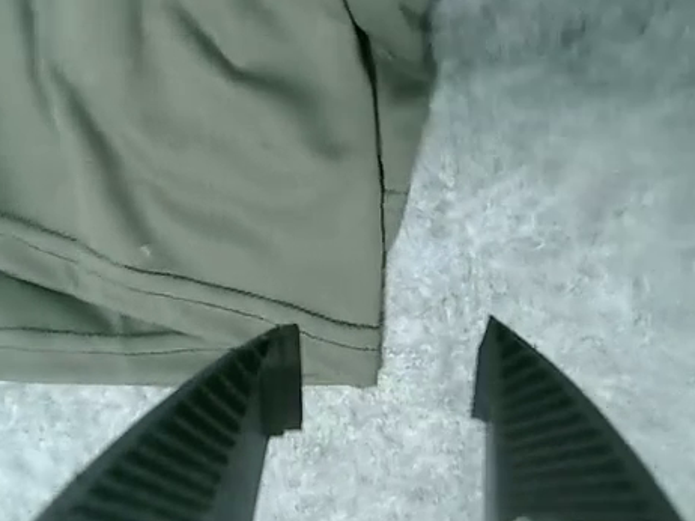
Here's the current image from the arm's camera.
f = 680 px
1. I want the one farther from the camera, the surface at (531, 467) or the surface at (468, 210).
It would be the surface at (468, 210).
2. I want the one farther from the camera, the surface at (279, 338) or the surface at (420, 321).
It would be the surface at (420, 321).
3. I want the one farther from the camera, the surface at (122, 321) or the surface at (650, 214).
It would be the surface at (122, 321).
